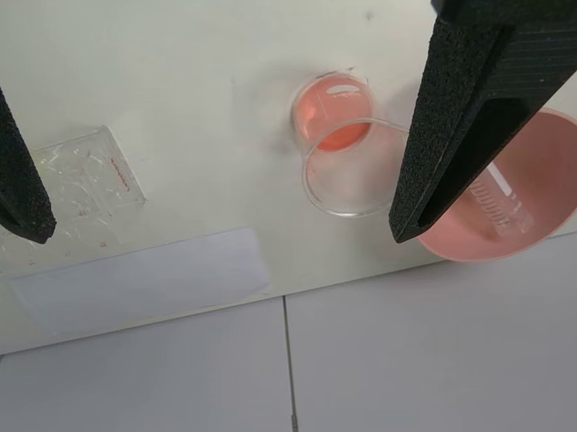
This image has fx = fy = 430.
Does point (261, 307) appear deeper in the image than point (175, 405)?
yep
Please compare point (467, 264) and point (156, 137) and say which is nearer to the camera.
point (156, 137)
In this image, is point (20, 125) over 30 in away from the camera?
nope
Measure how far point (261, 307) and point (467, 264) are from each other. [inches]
9.5 in
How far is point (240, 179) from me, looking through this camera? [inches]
16.7 in
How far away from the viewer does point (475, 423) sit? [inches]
14.2 in
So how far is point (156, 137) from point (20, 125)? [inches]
4.9 in
